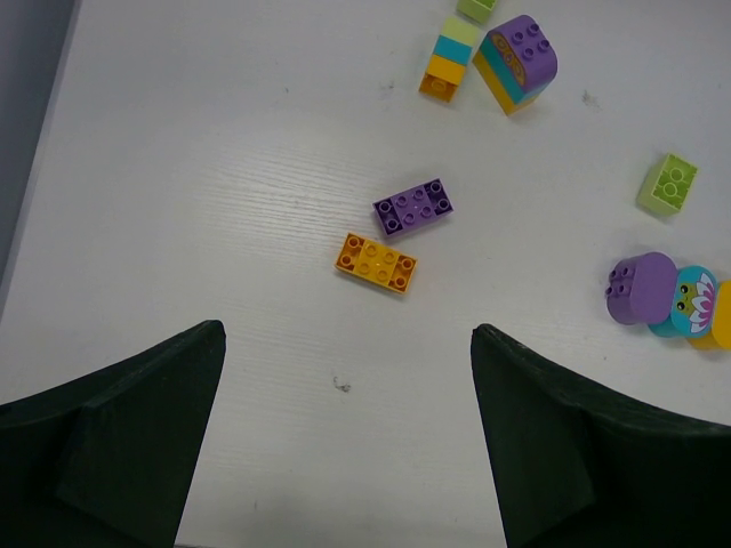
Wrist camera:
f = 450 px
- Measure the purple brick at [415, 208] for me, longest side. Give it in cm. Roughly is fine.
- 6 centimetres
